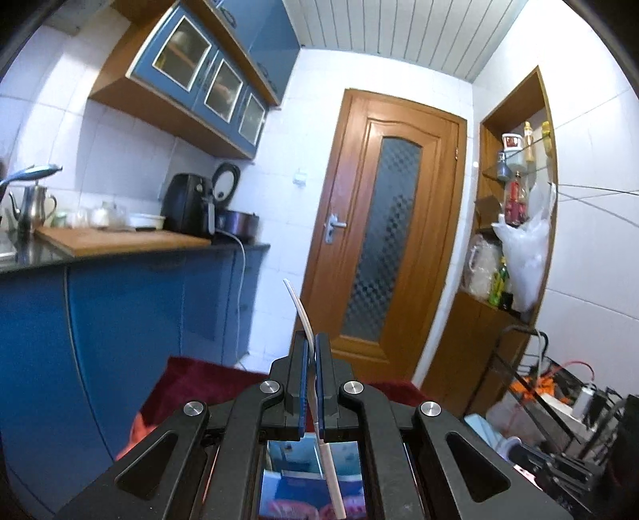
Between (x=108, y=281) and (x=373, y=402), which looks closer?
(x=373, y=402)

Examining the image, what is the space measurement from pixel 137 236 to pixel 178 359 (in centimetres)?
45.7

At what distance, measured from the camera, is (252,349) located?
5.427 ft

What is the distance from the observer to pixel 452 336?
3.799 ft

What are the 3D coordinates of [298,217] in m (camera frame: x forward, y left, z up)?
(1.495, 0.093, 0.349)

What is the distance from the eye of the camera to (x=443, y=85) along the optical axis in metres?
1.212

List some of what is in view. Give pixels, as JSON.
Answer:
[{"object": "white plastic fork", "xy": [304, 320]}]

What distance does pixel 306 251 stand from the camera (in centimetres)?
151.5

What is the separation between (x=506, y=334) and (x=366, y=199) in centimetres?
106.4

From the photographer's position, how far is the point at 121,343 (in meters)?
0.519

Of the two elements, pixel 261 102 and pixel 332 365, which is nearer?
pixel 332 365

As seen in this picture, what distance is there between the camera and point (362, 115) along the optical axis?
1.327 metres

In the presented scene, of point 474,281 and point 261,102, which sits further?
point 261,102

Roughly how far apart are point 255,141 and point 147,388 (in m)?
1.472

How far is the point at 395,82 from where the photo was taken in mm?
1266

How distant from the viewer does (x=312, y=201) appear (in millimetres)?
1469

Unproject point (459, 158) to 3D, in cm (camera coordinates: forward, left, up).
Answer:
(127.0, -94.3, 74.8)

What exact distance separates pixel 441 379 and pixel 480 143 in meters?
1.436
